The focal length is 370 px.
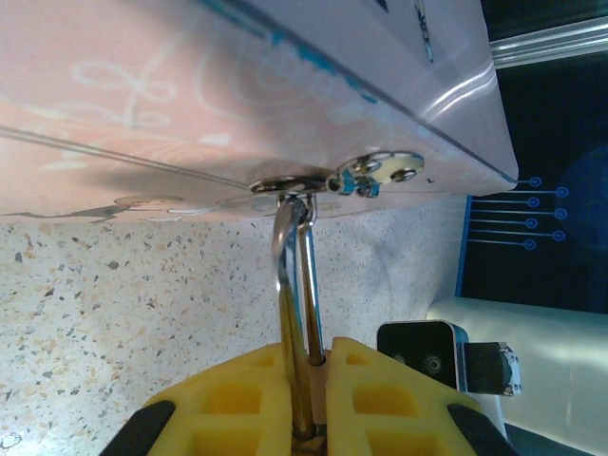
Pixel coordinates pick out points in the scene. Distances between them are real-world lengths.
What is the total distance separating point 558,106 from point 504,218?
215mm

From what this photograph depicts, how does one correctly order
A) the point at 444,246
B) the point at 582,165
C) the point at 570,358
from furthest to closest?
1. the point at 582,165
2. the point at 444,246
3. the point at 570,358

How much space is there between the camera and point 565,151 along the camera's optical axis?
23.99 inches

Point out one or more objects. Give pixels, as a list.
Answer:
- padlock (296,285)

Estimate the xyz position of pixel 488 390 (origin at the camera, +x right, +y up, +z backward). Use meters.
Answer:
(0.085, -0.075, -0.168)

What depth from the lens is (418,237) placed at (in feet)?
1.389

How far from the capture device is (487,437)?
5.3 cm

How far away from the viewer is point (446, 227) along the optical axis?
517 mm

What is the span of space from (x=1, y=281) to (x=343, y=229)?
21.0 centimetres

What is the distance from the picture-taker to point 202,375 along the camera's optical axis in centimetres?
7.2

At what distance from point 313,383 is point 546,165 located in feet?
2.280

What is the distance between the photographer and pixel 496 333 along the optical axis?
414mm

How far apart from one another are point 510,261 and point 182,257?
1.970 feet

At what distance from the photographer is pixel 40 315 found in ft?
0.402

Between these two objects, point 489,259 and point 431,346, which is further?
point 489,259

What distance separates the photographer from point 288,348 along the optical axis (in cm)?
6.7

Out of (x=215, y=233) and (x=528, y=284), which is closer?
(x=215, y=233)

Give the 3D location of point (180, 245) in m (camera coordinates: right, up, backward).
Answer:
(-0.056, -0.008, -0.166)
